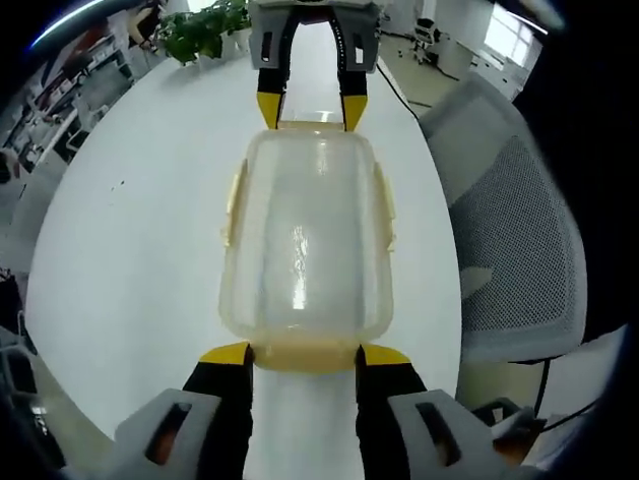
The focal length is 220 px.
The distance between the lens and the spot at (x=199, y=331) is 20.4 cm.
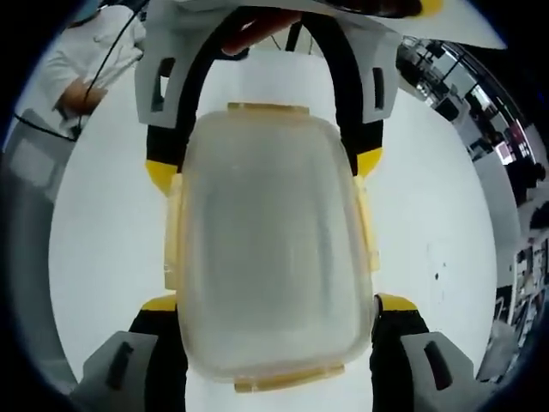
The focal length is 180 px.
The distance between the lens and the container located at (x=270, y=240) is 16.9 cm.
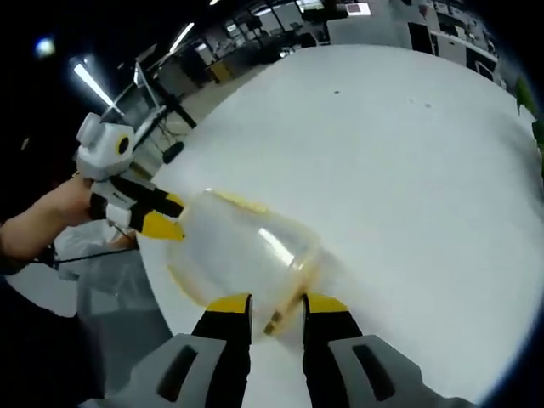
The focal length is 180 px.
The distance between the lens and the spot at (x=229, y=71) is 354.2 cm.
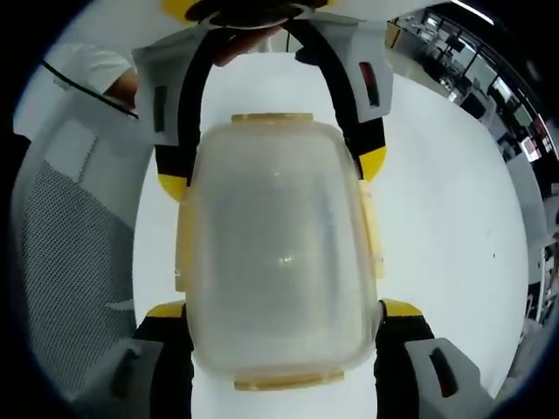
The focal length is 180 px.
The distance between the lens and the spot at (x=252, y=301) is 15.9 cm.
